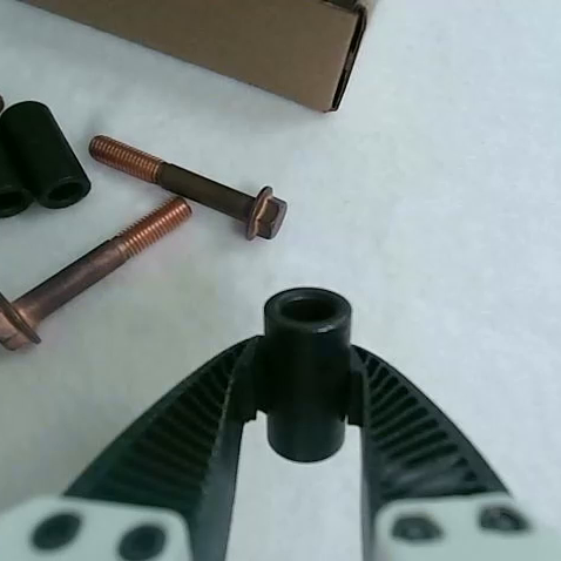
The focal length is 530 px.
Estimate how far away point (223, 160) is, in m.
0.208
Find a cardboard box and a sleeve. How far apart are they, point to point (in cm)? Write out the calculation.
Cardboard box: at (230, 41), depth ≈ 19.1 cm
Sleeve: at (304, 377), depth ≈ 12.1 cm
Difference across the image ≈ 11.2 cm
Depth difference = 19.1 − 12.1 = 7.0 cm
Distance = √(difference across the image² + depth difference²) = √(11.2² + 7.0²) = 13.2 cm
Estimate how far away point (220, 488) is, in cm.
9.3
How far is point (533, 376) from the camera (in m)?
0.199
